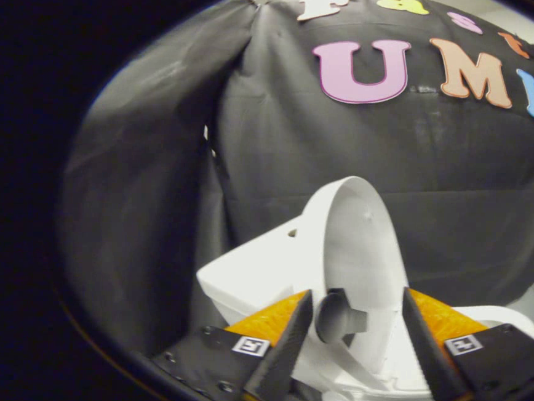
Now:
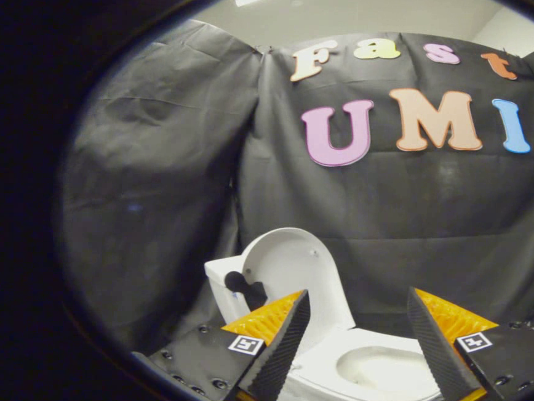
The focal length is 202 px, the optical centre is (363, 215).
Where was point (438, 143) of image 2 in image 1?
[477, 95]
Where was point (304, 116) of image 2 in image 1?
[317, 50]
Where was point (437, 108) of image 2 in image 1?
[475, 63]
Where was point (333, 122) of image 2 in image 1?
[358, 57]
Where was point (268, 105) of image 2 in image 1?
[263, 44]
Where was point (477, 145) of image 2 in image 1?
[508, 103]
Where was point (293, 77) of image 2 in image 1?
[300, 17]
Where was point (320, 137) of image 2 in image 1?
[341, 71]
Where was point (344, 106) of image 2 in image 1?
[374, 43]
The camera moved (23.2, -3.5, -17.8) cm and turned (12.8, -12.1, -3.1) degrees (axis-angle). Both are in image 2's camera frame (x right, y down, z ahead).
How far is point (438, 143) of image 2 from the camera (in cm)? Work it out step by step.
Same point in image 1: (477, 95)
Lens distortion: too large to triangulate
Estimated depth ~ 65.5 cm
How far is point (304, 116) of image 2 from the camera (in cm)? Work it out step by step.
Same point in image 1: (317, 50)
Lens distortion: too large to triangulate
Estimated depth ~ 73.9 cm
